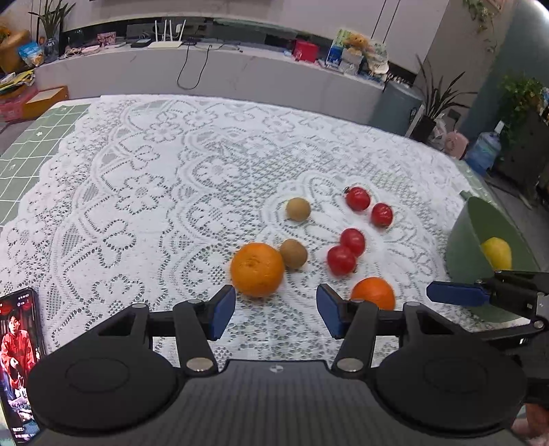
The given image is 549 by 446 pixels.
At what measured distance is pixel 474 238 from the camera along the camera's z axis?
22.8 centimetres

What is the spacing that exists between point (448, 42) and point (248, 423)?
237.3cm

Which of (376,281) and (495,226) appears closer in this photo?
(376,281)

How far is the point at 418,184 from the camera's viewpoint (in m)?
0.431

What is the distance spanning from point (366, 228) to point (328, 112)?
1.471 meters

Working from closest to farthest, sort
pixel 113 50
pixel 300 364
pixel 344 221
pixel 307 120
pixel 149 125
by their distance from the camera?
pixel 300 364
pixel 344 221
pixel 149 125
pixel 307 120
pixel 113 50

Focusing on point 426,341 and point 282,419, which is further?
point 426,341

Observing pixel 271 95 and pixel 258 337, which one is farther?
pixel 271 95

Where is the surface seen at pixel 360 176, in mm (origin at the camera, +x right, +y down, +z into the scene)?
(134, -84, 389)

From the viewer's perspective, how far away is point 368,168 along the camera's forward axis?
413mm

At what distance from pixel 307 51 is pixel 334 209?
1.475m

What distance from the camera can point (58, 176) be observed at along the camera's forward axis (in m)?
0.250

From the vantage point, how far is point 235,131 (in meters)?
0.391

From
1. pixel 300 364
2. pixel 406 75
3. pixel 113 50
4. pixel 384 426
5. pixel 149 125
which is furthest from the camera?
pixel 406 75

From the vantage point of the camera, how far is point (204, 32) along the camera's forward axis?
1.231 metres

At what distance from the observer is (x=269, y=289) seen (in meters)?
0.206

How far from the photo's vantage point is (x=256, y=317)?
0.685ft

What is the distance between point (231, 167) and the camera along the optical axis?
0.329 meters

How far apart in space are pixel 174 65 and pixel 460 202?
152.0 cm

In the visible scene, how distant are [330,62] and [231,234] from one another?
5.558ft

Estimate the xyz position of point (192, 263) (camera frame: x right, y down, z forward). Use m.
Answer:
(-0.077, 0.031, 0.227)

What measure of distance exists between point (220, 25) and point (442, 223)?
68.05 inches

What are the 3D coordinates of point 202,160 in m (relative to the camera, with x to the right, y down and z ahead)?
(-0.099, -0.093, 0.326)
